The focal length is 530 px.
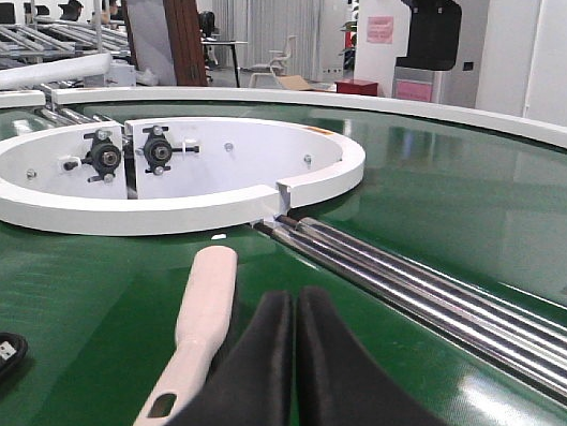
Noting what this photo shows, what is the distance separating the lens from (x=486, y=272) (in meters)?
0.58

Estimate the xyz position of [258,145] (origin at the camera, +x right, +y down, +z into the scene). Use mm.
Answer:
(-54, -149, 1155)

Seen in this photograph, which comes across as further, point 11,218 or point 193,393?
point 11,218

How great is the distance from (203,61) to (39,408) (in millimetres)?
1908

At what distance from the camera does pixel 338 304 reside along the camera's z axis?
1.662 feet

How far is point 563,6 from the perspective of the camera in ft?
10.33

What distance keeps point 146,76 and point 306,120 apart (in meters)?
1.05

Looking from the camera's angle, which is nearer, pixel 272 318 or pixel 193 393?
pixel 272 318

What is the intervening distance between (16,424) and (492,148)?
1.04m

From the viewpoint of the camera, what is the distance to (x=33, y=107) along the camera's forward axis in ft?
4.78

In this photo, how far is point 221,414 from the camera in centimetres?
7.1

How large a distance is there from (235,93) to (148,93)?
275mm

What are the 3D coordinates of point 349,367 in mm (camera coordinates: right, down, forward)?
(10, 24, 84)

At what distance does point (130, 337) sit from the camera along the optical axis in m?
0.45

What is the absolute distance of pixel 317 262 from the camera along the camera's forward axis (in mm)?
596

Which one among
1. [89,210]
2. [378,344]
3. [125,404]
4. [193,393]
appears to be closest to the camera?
[193,393]

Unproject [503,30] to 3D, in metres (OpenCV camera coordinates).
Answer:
(1.447, -1.202, 3.449)

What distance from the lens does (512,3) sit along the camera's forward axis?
3.37 metres

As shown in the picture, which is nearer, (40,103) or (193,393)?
(193,393)

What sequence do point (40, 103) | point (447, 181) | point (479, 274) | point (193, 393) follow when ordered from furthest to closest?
1. point (40, 103)
2. point (447, 181)
3. point (479, 274)
4. point (193, 393)

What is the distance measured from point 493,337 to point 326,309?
0.40 m

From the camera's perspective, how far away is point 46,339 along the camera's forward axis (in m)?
0.45

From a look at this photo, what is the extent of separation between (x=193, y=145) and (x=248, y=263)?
63.3 centimetres
